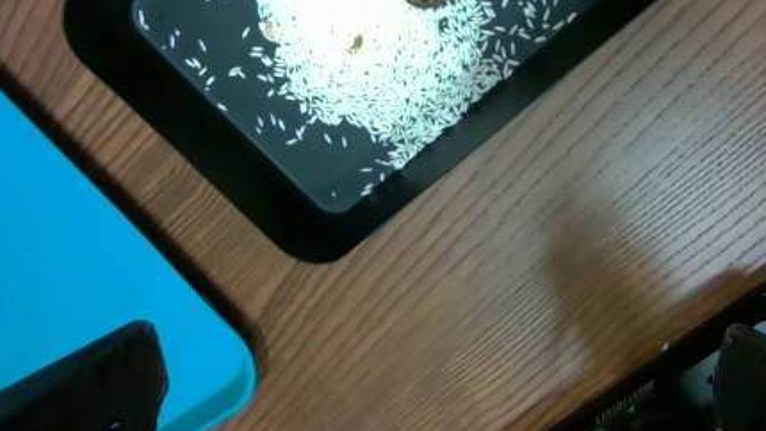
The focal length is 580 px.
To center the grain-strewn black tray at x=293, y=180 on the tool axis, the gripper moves 3 inches left and 4 inches down.
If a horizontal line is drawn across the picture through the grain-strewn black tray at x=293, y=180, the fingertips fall below it.
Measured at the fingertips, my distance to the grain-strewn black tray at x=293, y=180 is 10 inches.
